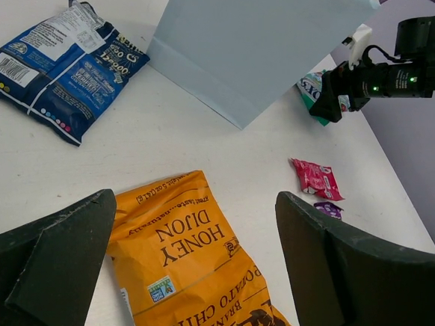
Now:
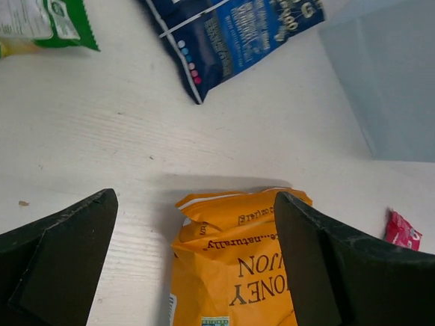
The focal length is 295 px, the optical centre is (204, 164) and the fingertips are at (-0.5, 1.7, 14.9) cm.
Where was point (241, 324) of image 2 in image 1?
[182, 276]
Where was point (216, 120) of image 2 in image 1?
[100, 151]
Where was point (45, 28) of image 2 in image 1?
out of view
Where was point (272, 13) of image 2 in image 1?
[102, 68]
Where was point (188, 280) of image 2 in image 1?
[124, 265]
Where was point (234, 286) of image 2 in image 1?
[160, 250]
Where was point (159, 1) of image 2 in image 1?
[13, 91]
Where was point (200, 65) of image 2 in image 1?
[64, 117]
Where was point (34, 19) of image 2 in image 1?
out of view
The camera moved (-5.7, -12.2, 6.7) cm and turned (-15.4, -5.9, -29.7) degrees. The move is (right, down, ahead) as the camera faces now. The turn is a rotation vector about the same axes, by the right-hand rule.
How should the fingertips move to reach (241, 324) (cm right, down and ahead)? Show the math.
In image 1: (182, 276)
Lens distortion: small
With the camera's turn undone = (182, 276) rotated by (15.4, 5.9, 29.7) degrees = (182, 178)
Disparity in y = 178 - 324 = -146 px
Pixels from centre = 178 - 164 = 14 px
Depth = (focal length × move down - pixels from centre × move ahead) / disparity = (295 × (-12.2) - 14 × 6.7) / (-146) = (-3599 - 93.8) / (-146) = -3692.8 / (-146) = 25.3 cm
Right of the camera ≈ 3.2 cm
Down from the camera ≈ 13.9 cm
Offset = (right, down, depth) - fingertips = (3.2, 13.9, 25.3) - (-0.5, 1.7, 14.9) = (3.7, 12.2, 10.4) cm
Between the fingers? no
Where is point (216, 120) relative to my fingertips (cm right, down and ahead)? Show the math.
In image 1: (100, 151)
Lens distortion: small
With the camera's turn undone = (100, 151) rotated by (15.4, 5.9, 29.7) degrees = (167, 28)
Disparity in y = 28 - 120 = -92 px
Pixels from centre = 28 - 164 = -136 px
Depth = (focal length × move down - pixels from centre × move ahead) / disparity = (295 × (-12.2) - (-136) × 6.7) / (-92) = (-3599 - (-911.2)) / (-92) = -2687.8 / (-92) = 29.2 cm
Right of the camera = (x - centre x) × depth / focal length = (216 - 204) × 29.2 / 295 = 1.2 cm
Down from the camera = (y - centre y) × depth / focal length = (120 - 164) × 29.2 / 295 = -4.4 cm
Offset = (right, down, depth) - fingertips = (1.2, -4.4, 29.2) - (-0.5, 1.7, 14.9) = (1.7, -6.1, 14.3) cm
Between the fingers? no
